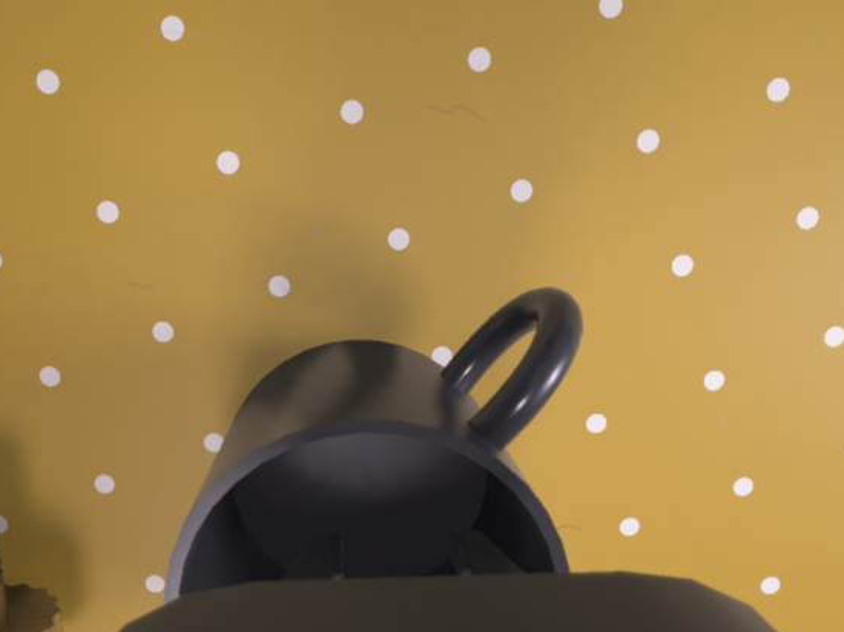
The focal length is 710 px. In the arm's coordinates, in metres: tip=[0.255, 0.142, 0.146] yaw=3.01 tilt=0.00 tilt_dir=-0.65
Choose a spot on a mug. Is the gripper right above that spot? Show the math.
Mug: at (382, 474)
Where the gripper would land: (377, 429)
Error right in the picture ≈ 0.002 m
Error up in the picture ≈ -0.015 m
Picture right, in the arm's axes = (cos(yaw), sin(yaw)) = (cos(3.01), sin(3.01)) = (-0.991, 0.131)
Picture up, in the arm's axes = (-sin(yaw), cos(yaw)) = (-0.131, -0.991)
Move = error right · picture right + error up · picture up = 0.002 · (-0.991, 0.131) + (-0.015) · (-0.131, -0.991) = (0.000, 0.015) m
Target = tip + move = (0.255, 0.142) + (0.000, 0.015) = (0.255, 0.157) m
Distance to move = √(0.000² + 0.015²) = 0.015 m
Lined up (within 0.02 m)? 0.015 < 0.02, so yes
